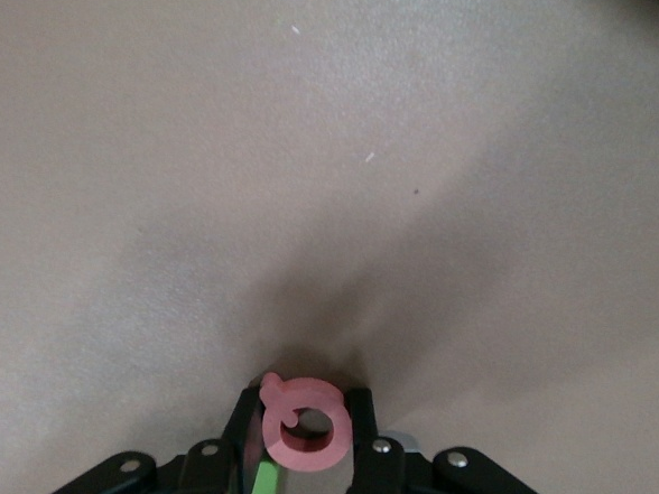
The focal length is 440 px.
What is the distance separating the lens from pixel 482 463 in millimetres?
105

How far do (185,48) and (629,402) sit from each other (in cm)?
19.3

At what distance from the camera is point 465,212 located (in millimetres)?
142

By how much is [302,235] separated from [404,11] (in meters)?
0.077

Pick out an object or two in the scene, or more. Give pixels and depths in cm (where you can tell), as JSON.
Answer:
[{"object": "green letter", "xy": [263, 487], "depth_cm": 15.6}, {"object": "pink-red ring-shaped letter", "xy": [300, 426]}]

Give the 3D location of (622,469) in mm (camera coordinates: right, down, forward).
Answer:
(107, 82, 155)

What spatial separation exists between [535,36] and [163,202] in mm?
130

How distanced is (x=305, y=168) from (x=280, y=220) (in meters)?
0.019

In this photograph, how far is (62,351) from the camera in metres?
0.158

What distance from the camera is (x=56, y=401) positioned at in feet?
0.530

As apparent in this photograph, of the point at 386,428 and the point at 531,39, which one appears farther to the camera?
the point at 386,428

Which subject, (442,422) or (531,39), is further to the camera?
(442,422)

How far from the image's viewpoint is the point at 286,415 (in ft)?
0.493

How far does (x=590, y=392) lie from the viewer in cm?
15.0

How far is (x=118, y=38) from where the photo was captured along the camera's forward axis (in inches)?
5.46

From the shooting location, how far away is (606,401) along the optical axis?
151 millimetres

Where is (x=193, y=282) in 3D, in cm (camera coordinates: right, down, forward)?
(-4.7, 1.3, 15.1)
